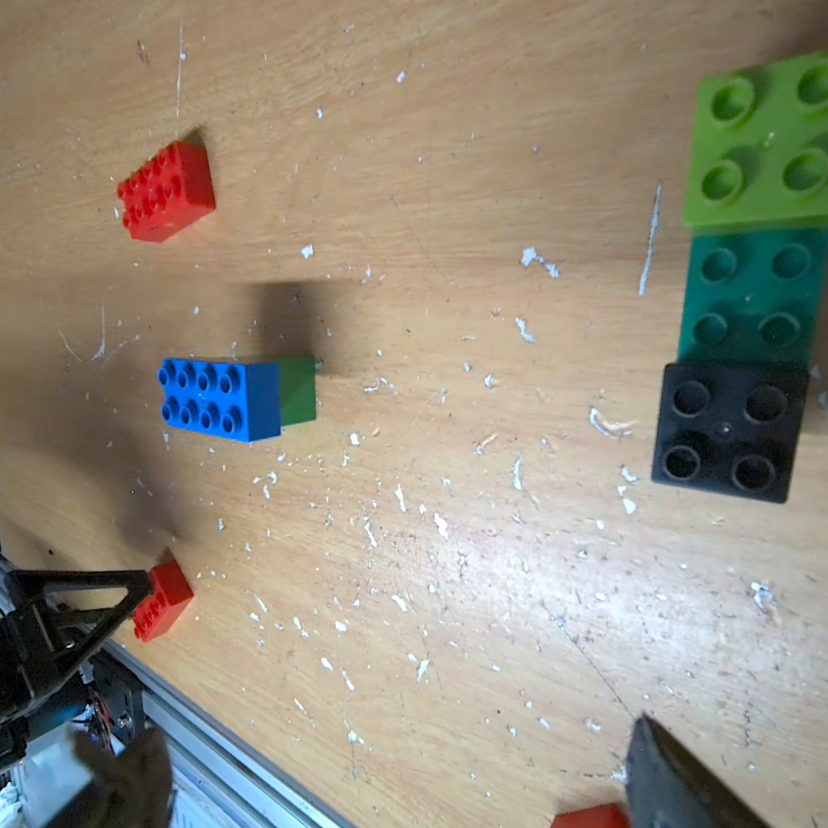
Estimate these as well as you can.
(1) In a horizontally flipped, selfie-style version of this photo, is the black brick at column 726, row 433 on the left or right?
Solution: Left
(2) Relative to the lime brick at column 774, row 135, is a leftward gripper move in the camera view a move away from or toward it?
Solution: Away from
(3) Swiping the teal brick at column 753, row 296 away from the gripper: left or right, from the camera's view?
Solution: Right
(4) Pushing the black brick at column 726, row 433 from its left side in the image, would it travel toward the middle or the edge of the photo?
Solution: The edge
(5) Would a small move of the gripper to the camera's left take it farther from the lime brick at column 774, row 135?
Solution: Yes
